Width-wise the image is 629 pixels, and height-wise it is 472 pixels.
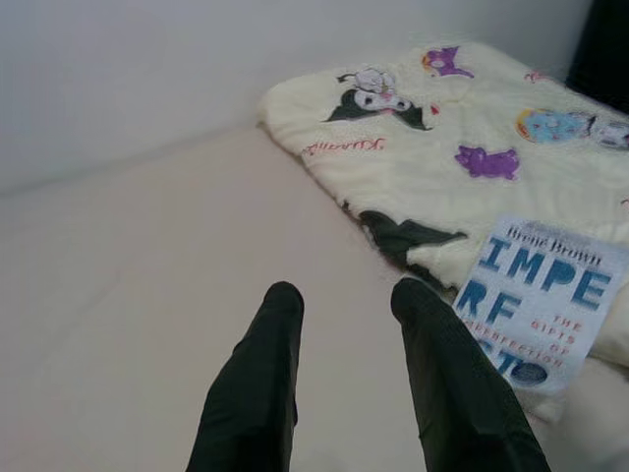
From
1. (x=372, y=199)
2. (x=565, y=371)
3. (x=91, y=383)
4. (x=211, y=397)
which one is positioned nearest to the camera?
(x=211, y=397)

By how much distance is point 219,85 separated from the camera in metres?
0.885

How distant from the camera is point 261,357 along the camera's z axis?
7.3 cm

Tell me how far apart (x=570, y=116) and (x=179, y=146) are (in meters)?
0.829

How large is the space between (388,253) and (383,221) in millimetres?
48

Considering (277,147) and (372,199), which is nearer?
(372,199)

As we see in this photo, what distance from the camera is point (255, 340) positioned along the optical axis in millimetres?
79

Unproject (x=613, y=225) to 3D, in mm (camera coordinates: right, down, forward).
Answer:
(388, -12, 520)

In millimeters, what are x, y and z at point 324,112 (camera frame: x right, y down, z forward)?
(18, -257, 844)

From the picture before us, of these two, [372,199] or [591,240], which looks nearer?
[591,240]

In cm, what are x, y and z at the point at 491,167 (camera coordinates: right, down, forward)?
(29.5, -11.3, 67.2)

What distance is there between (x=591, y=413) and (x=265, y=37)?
33.72 inches

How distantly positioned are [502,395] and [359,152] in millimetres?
685

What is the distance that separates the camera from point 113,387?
0.497 m

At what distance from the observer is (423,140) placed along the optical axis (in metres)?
0.747

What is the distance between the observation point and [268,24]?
0.851 meters

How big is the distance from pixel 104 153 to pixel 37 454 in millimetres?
624

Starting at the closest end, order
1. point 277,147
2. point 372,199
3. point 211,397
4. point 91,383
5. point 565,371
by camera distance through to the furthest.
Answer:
point 211,397
point 565,371
point 91,383
point 372,199
point 277,147

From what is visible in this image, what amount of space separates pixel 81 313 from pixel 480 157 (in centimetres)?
68.6

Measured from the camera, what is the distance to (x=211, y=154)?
2.878 ft

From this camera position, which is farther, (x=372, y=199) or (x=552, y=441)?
(x=372, y=199)

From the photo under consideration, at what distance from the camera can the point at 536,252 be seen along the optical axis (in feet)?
1.551

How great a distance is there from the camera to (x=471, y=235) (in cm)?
55.5
